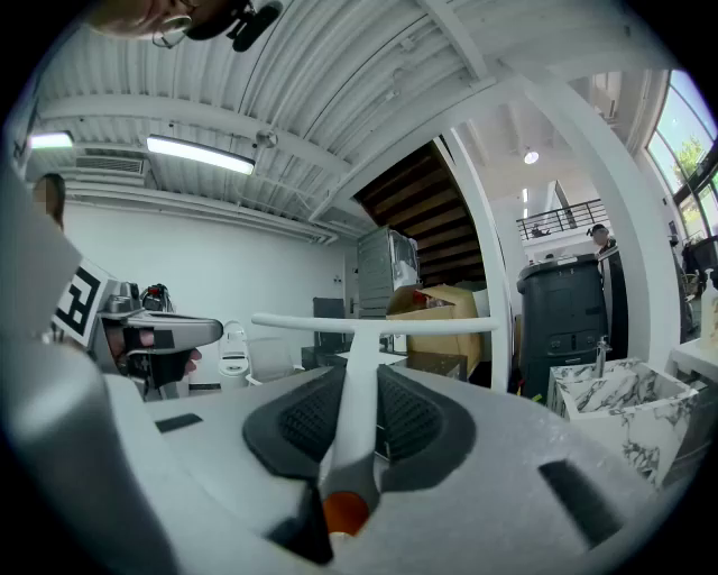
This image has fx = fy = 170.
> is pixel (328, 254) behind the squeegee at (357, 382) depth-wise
Yes
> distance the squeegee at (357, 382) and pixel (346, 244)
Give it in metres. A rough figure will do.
3.72 m
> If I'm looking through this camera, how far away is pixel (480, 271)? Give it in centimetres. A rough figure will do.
227 cm
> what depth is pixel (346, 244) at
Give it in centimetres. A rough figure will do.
369 cm
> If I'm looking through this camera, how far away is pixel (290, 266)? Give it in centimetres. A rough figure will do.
282 cm
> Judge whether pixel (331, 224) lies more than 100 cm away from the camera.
Yes
